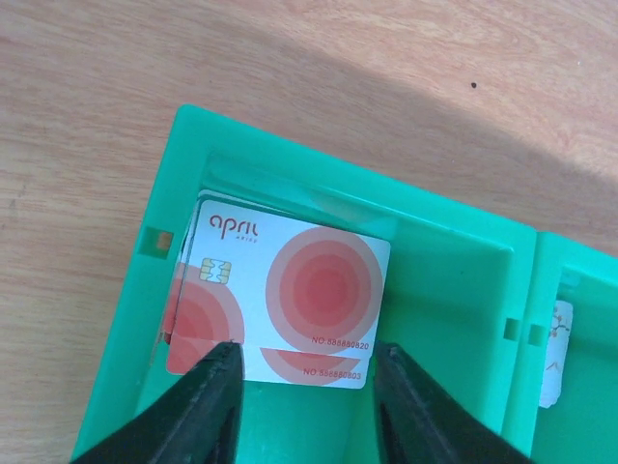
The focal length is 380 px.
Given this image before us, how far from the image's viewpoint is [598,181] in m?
0.25

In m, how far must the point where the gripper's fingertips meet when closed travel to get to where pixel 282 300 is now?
0.06

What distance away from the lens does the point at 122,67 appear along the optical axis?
16.1 cm

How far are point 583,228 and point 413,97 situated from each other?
14.7cm

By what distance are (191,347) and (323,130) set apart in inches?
4.62

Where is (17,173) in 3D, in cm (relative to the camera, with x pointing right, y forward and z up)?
(-11.4, 14.8, 2.2)

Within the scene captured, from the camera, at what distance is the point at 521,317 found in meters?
0.12

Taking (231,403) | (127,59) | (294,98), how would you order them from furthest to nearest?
(294,98) → (127,59) → (231,403)

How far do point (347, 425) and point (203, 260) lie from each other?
0.11m

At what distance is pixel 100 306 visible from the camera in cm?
15.5

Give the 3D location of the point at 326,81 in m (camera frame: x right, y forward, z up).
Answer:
(0.011, 0.191, 0.074)

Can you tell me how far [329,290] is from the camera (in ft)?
0.54

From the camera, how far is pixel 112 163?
0.16 metres

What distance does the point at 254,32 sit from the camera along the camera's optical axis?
0.18 metres

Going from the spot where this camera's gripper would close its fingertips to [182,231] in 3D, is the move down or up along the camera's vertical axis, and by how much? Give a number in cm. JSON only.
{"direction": "up", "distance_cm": 3.3}

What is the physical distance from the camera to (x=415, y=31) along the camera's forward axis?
20.8cm

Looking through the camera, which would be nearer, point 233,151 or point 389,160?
point 233,151

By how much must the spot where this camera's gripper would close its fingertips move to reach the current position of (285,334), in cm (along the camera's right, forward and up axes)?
(-0.9, 6.2, -1.0)

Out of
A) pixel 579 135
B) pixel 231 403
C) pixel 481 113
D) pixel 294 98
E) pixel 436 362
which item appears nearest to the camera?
pixel 231 403

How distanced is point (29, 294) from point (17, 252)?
1.7 centimetres

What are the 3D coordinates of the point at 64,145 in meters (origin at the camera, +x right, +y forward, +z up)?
(-0.099, 0.153, 0.034)

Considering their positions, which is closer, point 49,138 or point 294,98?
point 49,138

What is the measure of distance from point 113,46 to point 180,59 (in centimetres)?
2.7

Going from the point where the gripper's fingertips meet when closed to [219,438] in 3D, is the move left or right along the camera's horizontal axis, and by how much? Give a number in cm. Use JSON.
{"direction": "left", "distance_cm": 2.0}

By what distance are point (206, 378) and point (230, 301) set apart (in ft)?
0.25

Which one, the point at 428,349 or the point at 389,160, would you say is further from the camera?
the point at 389,160

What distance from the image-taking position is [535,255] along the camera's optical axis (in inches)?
5.01
